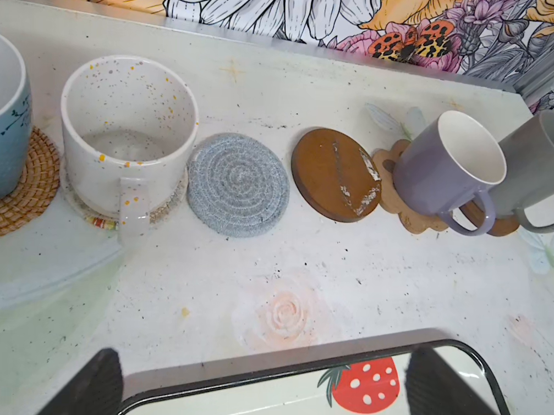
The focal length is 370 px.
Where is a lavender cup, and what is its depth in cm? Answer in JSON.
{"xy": [451, 165], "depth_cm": 37.2}
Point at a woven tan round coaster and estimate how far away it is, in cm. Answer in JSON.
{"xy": [25, 202], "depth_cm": 29.1}
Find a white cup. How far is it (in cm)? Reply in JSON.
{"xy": [128, 106], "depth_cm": 31.3}
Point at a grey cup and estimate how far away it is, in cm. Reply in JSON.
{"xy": [550, 154], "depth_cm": 39.4}
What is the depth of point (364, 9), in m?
0.537
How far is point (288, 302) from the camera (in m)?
0.331
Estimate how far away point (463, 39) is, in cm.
62.8
